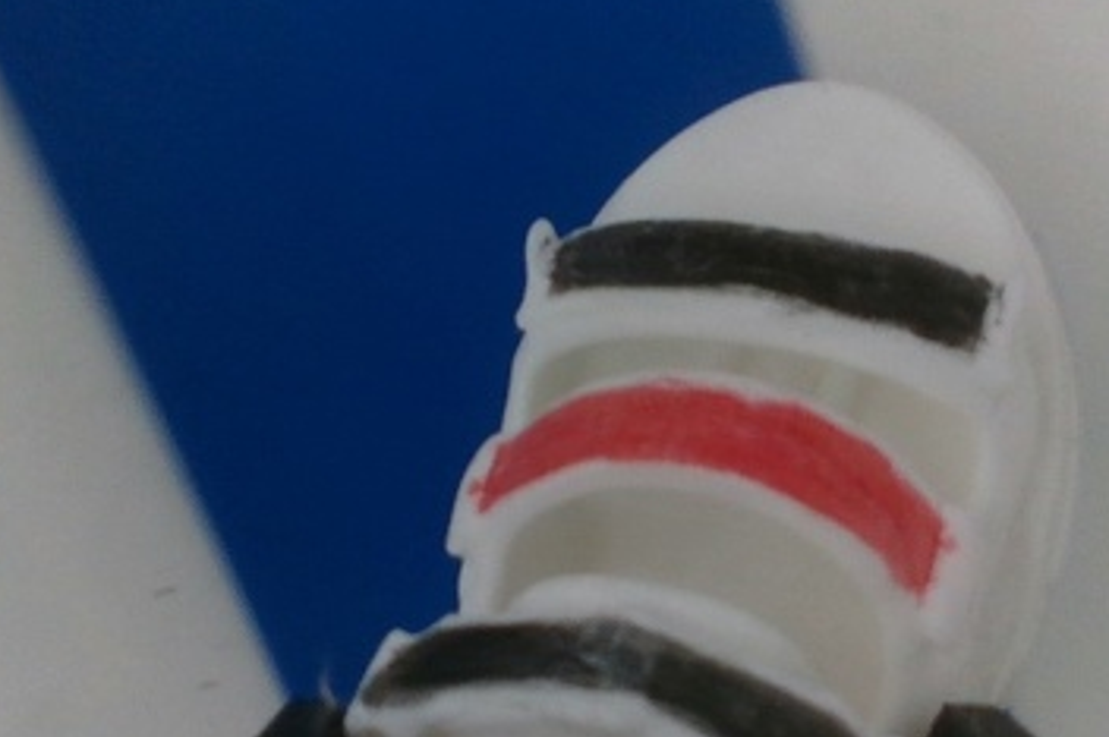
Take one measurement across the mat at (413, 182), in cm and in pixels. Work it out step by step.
Physical span: about 9.7 cm
Edges: (118, 323), (779, 10)
Span in pixels = sqrt((779 - 118)^2 + (323 - 10)^2) = 731 px
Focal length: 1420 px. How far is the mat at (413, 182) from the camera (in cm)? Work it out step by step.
Depth = focal length * physical span / span in pixels = 1420 * 9.7 / 731 = 18.8 cm
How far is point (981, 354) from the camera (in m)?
0.117
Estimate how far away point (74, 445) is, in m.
0.174
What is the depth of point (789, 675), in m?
0.102
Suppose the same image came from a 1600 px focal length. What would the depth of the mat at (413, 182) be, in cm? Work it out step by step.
Depth = focal length * physical span / span in pixels = 1600 * 9.7 / 731 = 21.2 cm
